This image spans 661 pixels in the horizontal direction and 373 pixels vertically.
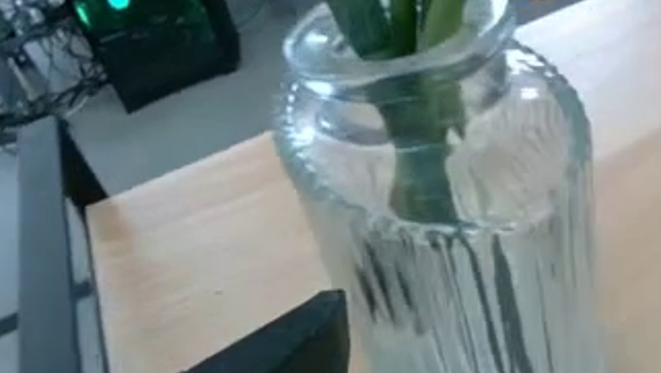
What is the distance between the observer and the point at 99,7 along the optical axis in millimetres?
2564

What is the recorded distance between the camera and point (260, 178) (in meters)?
0.229

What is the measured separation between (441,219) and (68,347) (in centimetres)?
8.5

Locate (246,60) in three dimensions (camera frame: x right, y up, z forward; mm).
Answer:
(-322, 505, 2824)

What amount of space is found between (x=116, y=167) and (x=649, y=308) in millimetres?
2432

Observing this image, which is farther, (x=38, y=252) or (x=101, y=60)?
(x=101, y=60)

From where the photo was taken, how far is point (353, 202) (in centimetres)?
9.8

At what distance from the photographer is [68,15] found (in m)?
2.702

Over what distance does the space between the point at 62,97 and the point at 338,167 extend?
3.043 m

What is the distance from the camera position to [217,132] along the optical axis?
243.5cm

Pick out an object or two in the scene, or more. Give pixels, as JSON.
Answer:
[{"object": "clear vase", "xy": [451, 273]}]

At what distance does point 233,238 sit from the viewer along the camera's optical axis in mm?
207

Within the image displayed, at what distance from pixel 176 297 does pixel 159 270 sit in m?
0.015

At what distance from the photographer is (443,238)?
9.5cm

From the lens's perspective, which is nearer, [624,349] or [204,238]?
[624,349]

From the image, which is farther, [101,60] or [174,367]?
[101,60]

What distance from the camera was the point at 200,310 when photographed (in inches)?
7.33

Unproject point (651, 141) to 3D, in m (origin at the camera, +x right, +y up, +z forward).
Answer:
(0.095, 0.014, 0.185)
